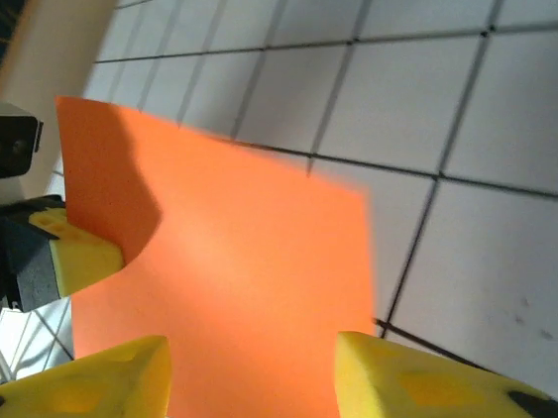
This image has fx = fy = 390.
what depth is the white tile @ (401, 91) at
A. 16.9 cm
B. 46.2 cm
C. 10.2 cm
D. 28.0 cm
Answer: D
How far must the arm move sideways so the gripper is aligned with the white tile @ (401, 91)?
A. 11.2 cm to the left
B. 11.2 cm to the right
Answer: B
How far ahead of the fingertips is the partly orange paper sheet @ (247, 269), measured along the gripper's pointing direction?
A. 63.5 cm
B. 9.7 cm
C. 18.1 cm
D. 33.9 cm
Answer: B
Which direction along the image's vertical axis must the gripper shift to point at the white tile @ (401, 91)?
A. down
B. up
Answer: B
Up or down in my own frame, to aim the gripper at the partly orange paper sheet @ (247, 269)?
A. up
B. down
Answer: B
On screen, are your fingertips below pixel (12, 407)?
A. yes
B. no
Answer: B
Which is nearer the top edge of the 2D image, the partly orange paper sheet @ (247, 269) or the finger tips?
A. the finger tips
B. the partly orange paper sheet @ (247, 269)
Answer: B
